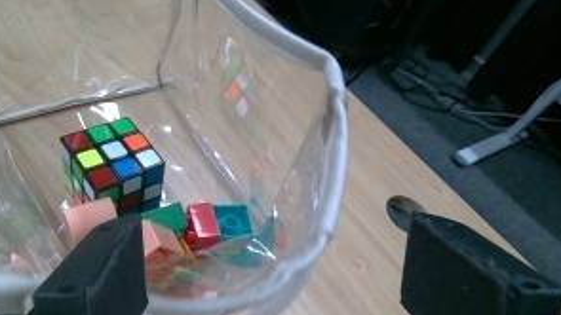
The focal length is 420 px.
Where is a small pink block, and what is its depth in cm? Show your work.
Location: (92, 213)
Endpoints: (67, 229), (109, 200)
Span in the image = √((109 - 67)² + (229 - 200)²) = 51 px
Real span ≈ 3.3 cm
Distance = focal length × real span / span in the image = 420 × 3.3 / 51 = 27.2 cm
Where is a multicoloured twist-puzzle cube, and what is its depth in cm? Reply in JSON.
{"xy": [113, 162], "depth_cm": 29.1}
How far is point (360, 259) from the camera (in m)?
0.37
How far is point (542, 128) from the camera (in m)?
1.84
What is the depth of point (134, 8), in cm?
51.3
